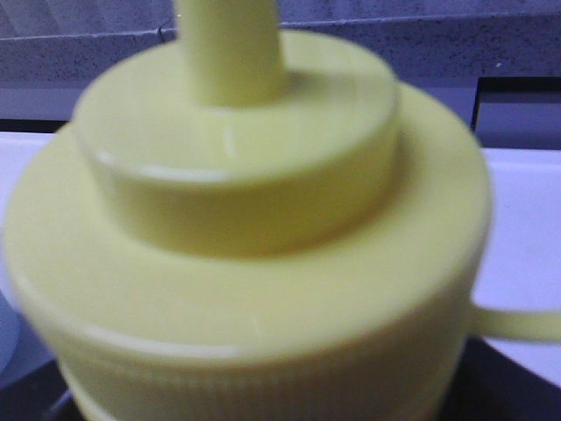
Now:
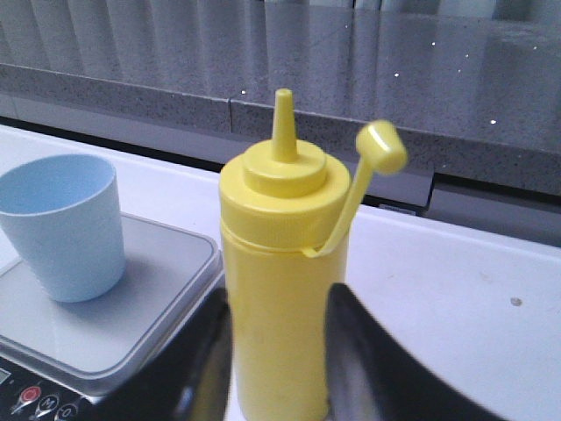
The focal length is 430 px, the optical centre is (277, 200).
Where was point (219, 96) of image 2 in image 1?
[145, 27]
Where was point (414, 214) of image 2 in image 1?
hidden
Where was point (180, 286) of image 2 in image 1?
hidden
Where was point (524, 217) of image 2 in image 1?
out of view
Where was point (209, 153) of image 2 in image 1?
hidden
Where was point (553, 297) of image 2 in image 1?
out of view
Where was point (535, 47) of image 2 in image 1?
out of view
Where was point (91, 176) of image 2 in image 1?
out of view
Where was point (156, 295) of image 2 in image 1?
hidden
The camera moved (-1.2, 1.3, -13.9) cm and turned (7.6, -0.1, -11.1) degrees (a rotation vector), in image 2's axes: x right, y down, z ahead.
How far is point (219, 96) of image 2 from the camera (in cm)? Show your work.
In image 1: (145, 27)
Lens distortion: small
Without the rotation = (145, 27) rotated by (-7.6, 0.1, 11.1) degrees = (181, 69)
Parallax in x = 181 - 219 = -38 px
Pixels from centre = 181 - 277 = -96 px
Depth = (focal length × move right - pixels from centre × move ahead) / parallax = (430 × (-1.2) - (-96) × (-13.9)) / (-38) = (-516 - 1334.4) / (-38) = -1850.4 / (-38) = 48.7 cm
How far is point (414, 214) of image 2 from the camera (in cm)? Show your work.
In image 1: hidden, so can't triangulate
Depth by eye ≈ 46.7 cm
